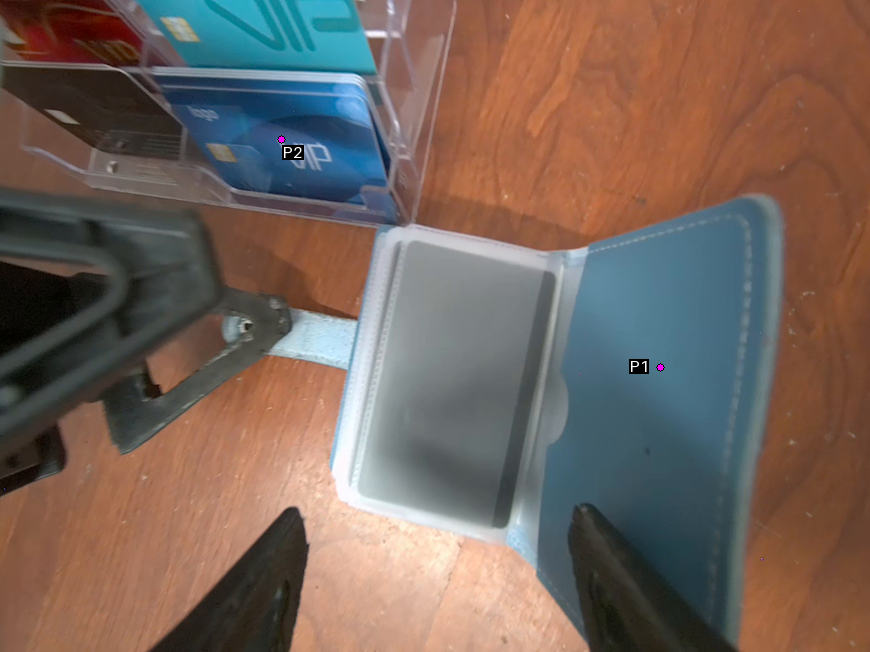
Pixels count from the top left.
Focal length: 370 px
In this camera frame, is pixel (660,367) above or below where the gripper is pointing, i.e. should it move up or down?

up

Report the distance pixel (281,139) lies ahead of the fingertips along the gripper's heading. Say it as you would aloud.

ten centimetres

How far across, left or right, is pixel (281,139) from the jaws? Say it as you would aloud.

six centimetres left

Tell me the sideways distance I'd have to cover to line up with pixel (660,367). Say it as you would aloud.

five centimetres right

